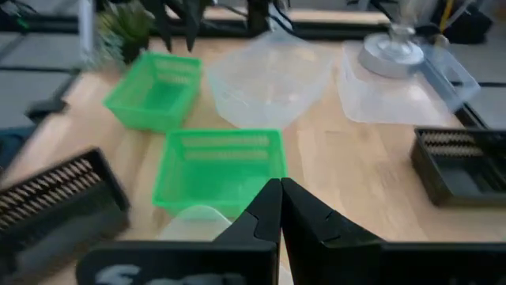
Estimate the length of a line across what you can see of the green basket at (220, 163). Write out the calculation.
Physical size ≈ 14.9 cm
Edge pixels: (158, 173), (286, 173)
Size in pixels = 286 − 158 = 128 px
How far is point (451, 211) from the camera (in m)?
0.336
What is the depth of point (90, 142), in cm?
39.3
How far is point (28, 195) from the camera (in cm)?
29.4
